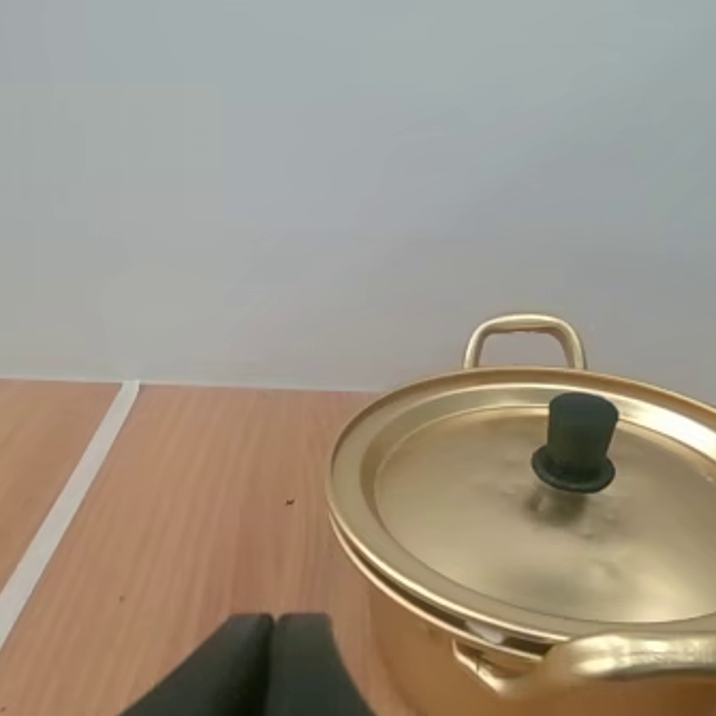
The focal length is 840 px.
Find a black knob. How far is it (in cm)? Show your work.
Pixel: (569, 460)
Opposite edges: (572, 490), (576, 394)
Span in the image = sqrt((576 - 572)^2 + (490 - 394)^2) = 96 px
True span ≈ 3.2 cm
Depth = focal length * true span / span in the image = 840 * 3.2 / 96 = 28.0 cm
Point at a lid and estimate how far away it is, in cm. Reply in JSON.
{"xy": [556, 503], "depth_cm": 27.6}
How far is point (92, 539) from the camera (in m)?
0.369
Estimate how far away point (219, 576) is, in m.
0.350
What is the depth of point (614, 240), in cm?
44.4
